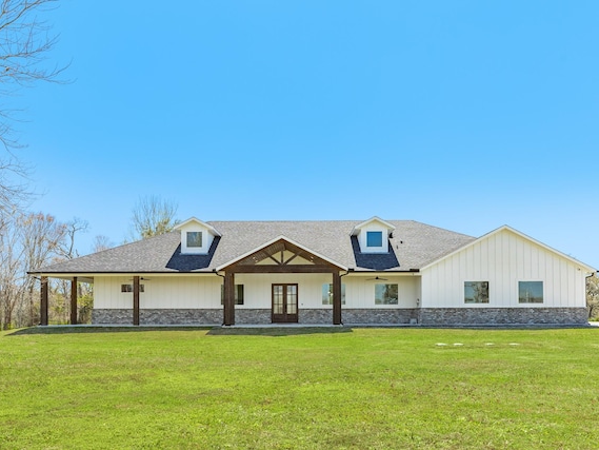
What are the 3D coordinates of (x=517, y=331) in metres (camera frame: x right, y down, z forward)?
(8.57, 4.19, 21.53)

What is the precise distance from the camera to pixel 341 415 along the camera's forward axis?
7.69 m

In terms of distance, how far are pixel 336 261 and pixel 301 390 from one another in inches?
596

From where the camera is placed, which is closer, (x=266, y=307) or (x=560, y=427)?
(x=560, y=427)

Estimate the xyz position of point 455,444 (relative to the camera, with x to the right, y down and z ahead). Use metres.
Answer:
(1.80, 2.53, 6.33)

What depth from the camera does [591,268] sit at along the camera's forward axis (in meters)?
24.7

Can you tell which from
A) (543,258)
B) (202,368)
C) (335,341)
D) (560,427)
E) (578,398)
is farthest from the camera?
(543,258)

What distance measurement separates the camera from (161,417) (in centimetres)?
770

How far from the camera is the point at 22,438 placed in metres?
6.72

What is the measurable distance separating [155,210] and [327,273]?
23447mm

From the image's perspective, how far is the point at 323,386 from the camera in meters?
9.83

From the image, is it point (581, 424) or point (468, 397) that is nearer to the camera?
point (581, 424)

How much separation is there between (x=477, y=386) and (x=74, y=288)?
2255 cm

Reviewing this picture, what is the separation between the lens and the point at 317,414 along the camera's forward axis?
7.74 metres

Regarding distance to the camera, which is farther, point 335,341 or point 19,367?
point 335,341

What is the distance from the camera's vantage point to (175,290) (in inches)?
1064

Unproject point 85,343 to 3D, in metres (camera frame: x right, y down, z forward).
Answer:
(-7.33, 4.05, 18.94)

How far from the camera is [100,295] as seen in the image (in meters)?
27.2

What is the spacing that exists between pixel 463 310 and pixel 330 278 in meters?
6.35

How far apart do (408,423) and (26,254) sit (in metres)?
39.9

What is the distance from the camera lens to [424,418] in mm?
7443

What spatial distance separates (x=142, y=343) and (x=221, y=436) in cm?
1248

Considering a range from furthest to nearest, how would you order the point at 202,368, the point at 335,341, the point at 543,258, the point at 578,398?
the point at 543,258, the point at 335,341, the point at 202,368, the point at 578,398
